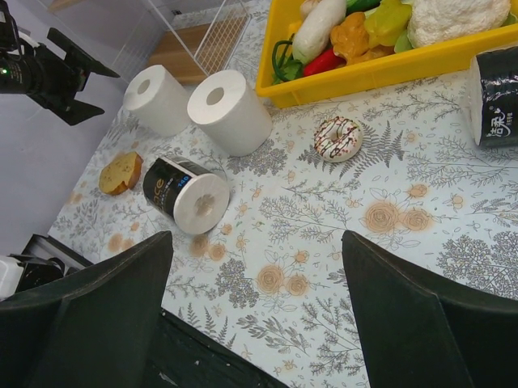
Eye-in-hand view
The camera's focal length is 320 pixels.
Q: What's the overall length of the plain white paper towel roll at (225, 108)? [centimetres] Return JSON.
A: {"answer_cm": 14.2}
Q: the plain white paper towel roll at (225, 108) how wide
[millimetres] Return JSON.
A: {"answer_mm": 100}
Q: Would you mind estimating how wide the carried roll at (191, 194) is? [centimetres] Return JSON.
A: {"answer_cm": 8.7}
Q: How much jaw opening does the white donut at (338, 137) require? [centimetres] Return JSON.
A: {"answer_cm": 6.7}
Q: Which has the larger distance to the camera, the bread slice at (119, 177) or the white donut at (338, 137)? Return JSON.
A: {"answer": "bread slice"}
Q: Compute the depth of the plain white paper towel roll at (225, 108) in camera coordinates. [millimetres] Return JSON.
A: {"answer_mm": 483}
